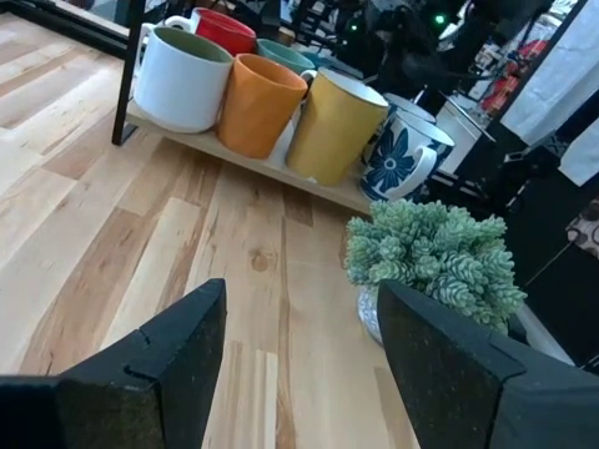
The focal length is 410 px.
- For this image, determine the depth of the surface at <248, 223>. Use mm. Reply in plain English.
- I'd estimate 463 millimeters.
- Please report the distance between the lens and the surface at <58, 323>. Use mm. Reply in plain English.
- Close to 267 millimeters.
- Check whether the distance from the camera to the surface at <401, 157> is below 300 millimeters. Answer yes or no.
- no
